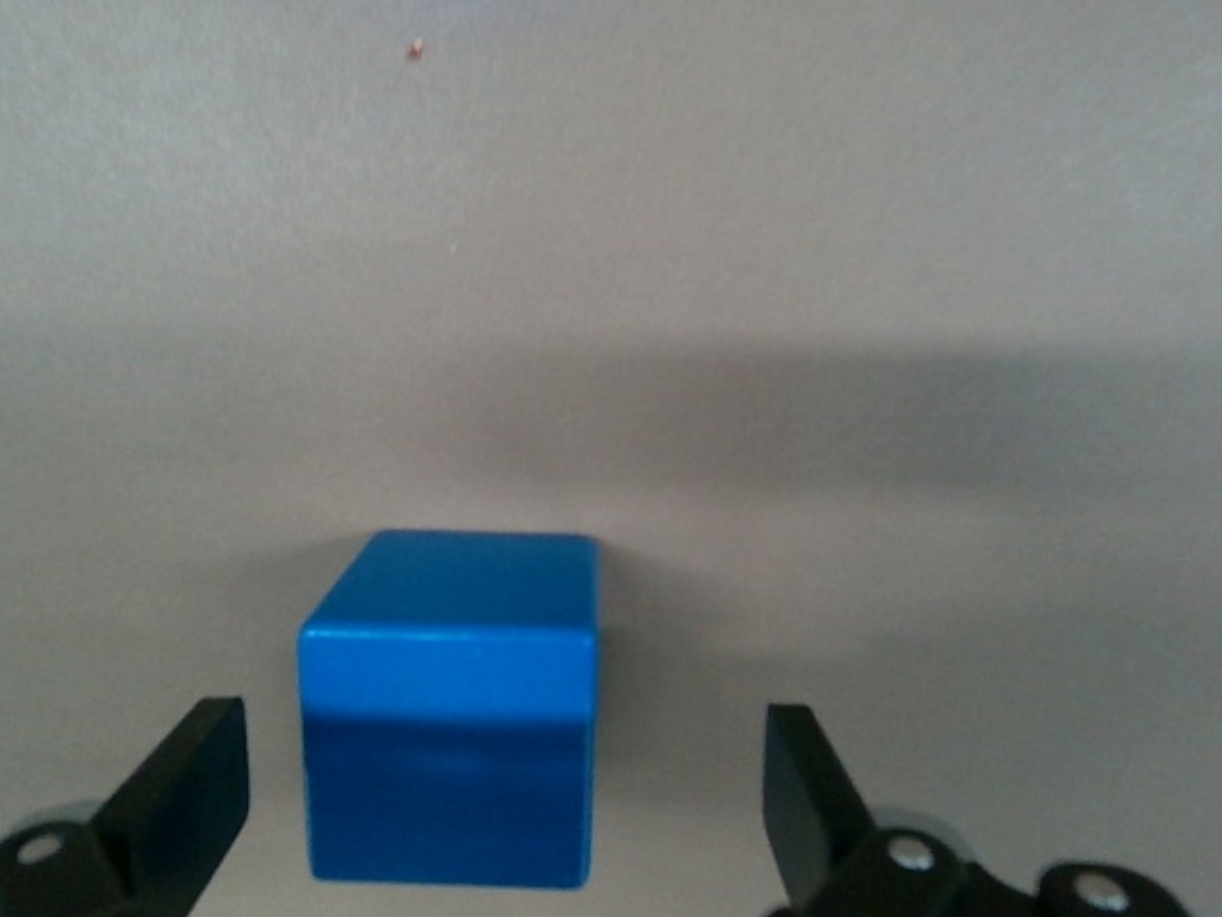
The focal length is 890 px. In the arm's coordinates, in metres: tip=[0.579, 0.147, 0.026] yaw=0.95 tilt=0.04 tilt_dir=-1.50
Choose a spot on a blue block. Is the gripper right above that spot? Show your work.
Blue block: pixel (447, 653)
Going straight down, the gripper lands at: (515, 726)
Gap right in the image ≈ -0.008 m
Gap up in the image ≈ 0.022 m
Image right, in the arm's axes = (cos(yaw), sin(yaw)) = (cos(0.95), sin(0.95)) = (0.582, 0.813)
Image up, in the arm's axes = (-sin(yaw), cos(yaw)) = (-0.813, 0.582)
Move = gap right × image right + gap up × image up = -0.008 × (0.582, 0.813) + 0.022 × (-0.813, 0.582) = (-0.023, 0.006) m
Target = tip + move = (0.579, 0.147) + (-0.023, 0.006) = (0.556, 0.153) m
Distance to move = √((-0.023)² + 0.006²) = 0.024 m
Lined up (within 0.02 m)? 0.024 ≥ 0.02, so no
